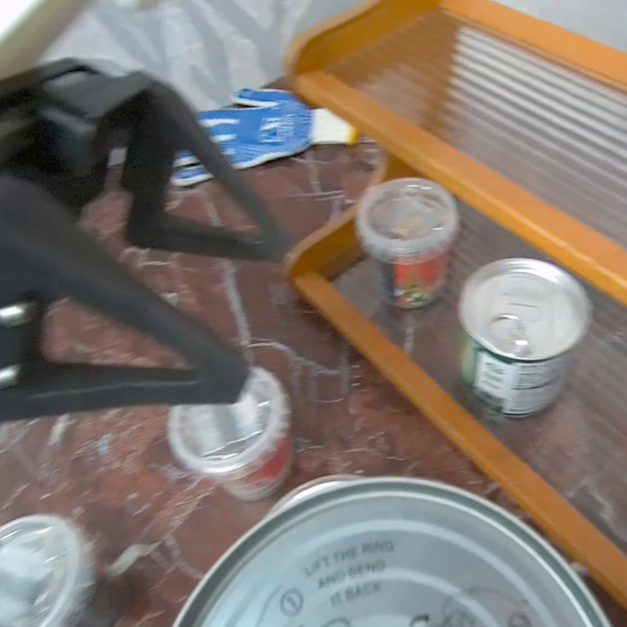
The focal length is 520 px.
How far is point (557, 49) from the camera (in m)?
0.315
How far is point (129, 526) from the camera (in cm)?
34.5
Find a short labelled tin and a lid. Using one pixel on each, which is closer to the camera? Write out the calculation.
Short labelled tin: pixel (523, 305), depth ≈ 31.7 cm
Lid: pixel (16, 595), depth ≈ 26.6 cm
Depths: 26.6 < 31.7
Closer: lid
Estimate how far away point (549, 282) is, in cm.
32.5
